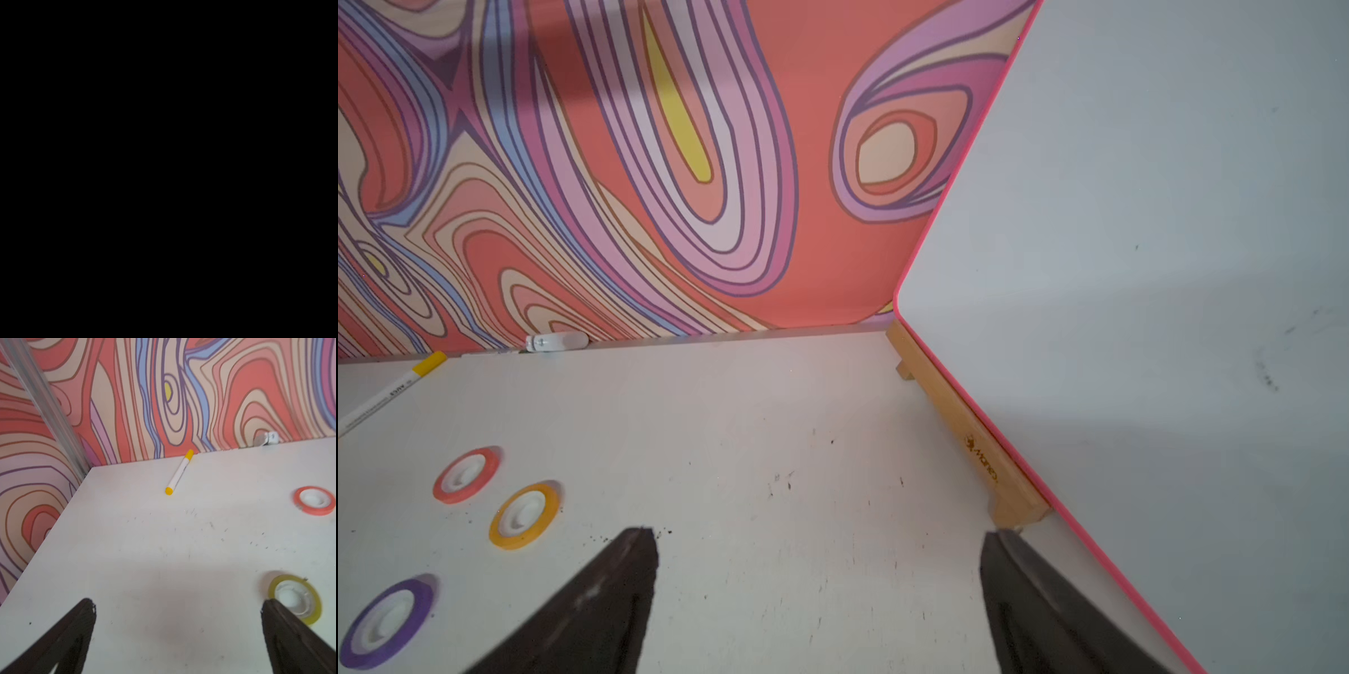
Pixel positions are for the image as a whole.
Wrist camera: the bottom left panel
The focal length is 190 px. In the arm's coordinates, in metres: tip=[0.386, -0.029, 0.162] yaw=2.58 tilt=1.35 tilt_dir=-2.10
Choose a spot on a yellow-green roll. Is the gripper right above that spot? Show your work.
Yellow-green roll: at (294, 596)
Spot straight below the gripper: (199, 673)
Gap right in the picture ≈ 0.112 m
Gap up in the picture ≈ 0.056 m
Picture right, in the arm's axes = (cos(yaw), sin(yaw)) = (cos(2.58), sin(2.58)) = (-0.846, 0.533)
Picture up, in the arm's axes = (-sin(yaw), cos(yaw)) = (-0.533, -0.846)
Move = gap right * picture right + gap up * picture up = 0.112 * (-0.846, 0.533) + 0.056 * (-0.533, -0.846) = (-0.125, 0.012) m
Target = tip + move = (0.386, -0.029) + (-0.125, 0.012) = (0.261, -0.017) m
Length of the move = sqrt((-0.125)^2 + 0.012^2) = 0.126 m
Lined up (within 0.02 m)? 0.126 >= 0.02, so no
